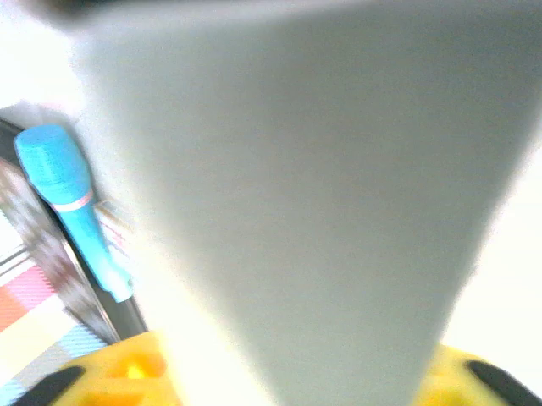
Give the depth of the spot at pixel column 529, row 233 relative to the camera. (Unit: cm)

I'd say 12.3 cm.

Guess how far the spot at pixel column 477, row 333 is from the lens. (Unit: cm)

About 16.1 cm from the camera.

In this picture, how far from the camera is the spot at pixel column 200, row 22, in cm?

It's 15.3 cm away.

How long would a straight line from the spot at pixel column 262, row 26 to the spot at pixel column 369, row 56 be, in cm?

Best guess: 4.7 cm.

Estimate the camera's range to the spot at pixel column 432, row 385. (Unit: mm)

57 mm or so.

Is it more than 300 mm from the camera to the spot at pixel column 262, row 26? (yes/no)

No.

